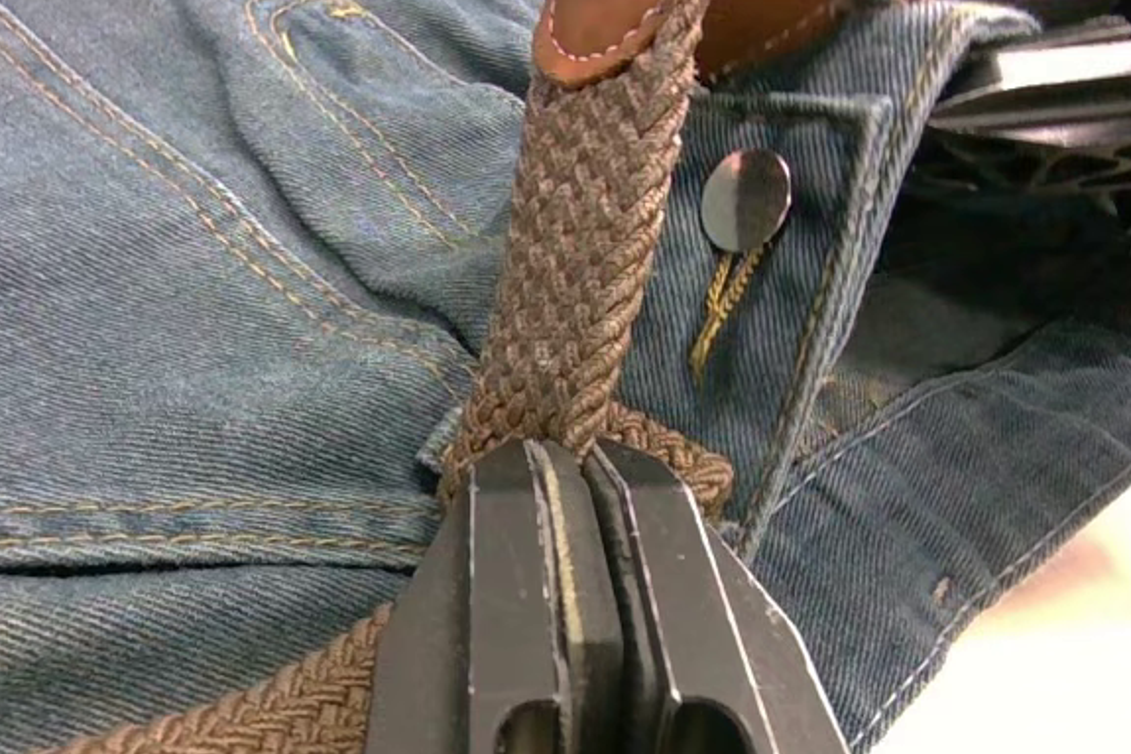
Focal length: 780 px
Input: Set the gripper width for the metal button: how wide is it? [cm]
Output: 1.2 centimetres
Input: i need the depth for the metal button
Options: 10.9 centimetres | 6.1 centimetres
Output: 10.9 centimetres
